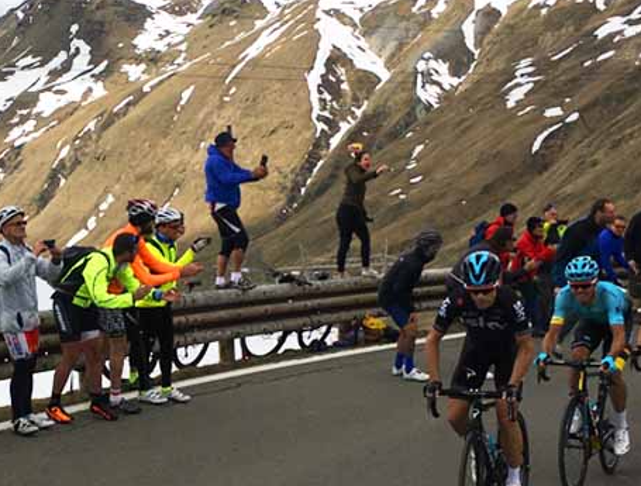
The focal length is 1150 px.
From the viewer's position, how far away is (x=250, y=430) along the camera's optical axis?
393 inches

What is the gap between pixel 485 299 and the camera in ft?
24.7

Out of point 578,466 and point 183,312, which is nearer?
point 578,466

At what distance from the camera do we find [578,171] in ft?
239

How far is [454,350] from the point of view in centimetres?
1558

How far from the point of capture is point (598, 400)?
9.02m

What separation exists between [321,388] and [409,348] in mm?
1261

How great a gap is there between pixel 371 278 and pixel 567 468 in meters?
8.10

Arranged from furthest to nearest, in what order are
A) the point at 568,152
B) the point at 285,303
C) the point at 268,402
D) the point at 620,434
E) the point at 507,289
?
the point at 568,152
the point at 285,303
the point at 268,402
the point at 620,434
the point at 507,289

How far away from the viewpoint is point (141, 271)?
1051 cm

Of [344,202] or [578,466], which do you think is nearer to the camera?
[578,466]

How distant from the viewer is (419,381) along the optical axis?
42.0ft

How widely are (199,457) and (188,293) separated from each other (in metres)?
4.50

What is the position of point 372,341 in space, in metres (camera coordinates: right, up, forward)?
(0.72, -1.37, 16.17)

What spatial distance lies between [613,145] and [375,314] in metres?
60.9

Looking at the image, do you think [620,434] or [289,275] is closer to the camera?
[620,434]

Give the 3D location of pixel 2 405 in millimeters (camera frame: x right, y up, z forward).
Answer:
(-3328, -1693, 12020)

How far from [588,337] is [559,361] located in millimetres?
912

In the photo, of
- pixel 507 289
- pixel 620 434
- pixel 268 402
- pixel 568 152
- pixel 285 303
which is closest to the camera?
pixel 507 289

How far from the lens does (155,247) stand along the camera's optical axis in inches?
428

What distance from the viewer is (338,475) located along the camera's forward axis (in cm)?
857

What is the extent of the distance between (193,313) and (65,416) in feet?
11.3

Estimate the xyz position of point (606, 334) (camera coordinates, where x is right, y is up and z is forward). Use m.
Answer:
(2.31, -0.74, 9.47)
